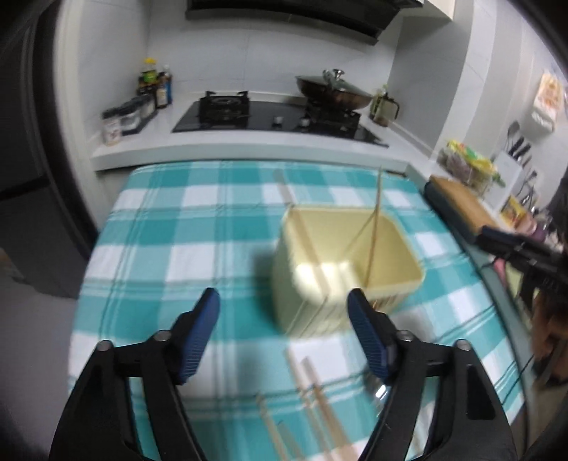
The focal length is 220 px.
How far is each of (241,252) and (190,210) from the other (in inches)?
5.78

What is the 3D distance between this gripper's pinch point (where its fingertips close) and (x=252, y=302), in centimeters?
18.3

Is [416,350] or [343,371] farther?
[343,371]

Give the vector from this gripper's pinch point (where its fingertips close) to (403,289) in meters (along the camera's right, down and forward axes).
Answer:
(0.128, 0.023, 0.070)

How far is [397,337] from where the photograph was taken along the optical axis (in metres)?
0.072

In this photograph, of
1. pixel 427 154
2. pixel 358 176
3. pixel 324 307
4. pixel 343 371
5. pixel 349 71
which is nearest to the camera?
pixel 324 307

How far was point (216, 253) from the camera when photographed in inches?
13.63

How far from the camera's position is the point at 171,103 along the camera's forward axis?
0.790 metres

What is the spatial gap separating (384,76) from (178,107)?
42.52 inches

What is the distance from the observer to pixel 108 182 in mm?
498

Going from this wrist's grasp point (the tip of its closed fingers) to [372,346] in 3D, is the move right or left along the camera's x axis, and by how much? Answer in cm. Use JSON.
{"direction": "right", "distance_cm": 3.7}

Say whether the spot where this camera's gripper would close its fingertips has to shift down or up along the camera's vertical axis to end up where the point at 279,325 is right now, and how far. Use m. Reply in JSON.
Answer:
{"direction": "down", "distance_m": 0.087}

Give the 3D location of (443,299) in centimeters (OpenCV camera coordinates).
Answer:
(32.5, 12.9, 33.9)

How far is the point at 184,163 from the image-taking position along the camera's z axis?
50.5 cm

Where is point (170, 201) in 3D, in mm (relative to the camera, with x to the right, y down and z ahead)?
(-236, -70, 416)

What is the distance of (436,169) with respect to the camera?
2.267ft

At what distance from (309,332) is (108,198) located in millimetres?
694

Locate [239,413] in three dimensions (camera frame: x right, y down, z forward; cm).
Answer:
(-4.9, 20.8, 18.8)

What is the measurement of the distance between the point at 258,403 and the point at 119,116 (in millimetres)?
755

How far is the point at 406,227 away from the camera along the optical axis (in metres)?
0.476

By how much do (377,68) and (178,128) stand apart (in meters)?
1.060

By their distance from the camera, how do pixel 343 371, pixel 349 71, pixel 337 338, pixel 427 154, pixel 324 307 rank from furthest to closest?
pixel 349 71, pixel 427 154, pixel 337 338, pixel 343 371, pixel 324 307

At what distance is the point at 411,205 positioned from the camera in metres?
0.553

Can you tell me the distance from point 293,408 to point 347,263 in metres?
0.245

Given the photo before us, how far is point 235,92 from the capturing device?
0.872 meters

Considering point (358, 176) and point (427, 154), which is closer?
point (358, 176)
